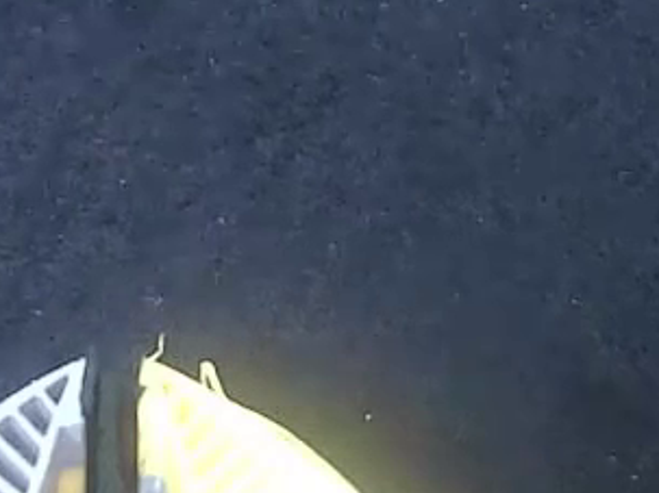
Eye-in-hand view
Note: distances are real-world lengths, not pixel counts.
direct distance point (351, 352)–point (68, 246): 53 millimeters
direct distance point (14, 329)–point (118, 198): 29 millimeters
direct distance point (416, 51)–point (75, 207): 75 millimeters
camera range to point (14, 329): 159 millimeters
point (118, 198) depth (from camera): 171 millimeters
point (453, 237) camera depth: 188 millimeters
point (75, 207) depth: 169 millimeters
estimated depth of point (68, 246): 166 millimeters
